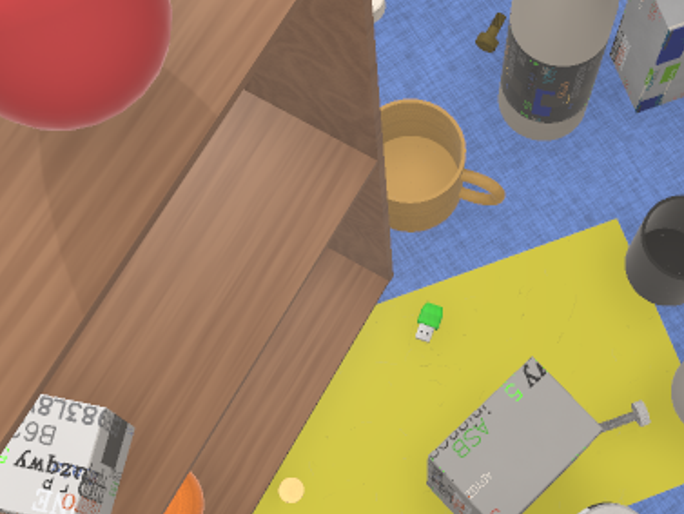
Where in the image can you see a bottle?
(559, 26)

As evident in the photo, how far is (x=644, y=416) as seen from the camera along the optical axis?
0.962 m

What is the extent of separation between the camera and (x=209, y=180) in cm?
75.3

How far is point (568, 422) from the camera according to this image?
0.808m

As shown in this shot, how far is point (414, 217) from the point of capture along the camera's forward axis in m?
0.995

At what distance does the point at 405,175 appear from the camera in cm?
104.4

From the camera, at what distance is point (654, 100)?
1035mm

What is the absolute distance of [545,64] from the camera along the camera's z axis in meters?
0.908
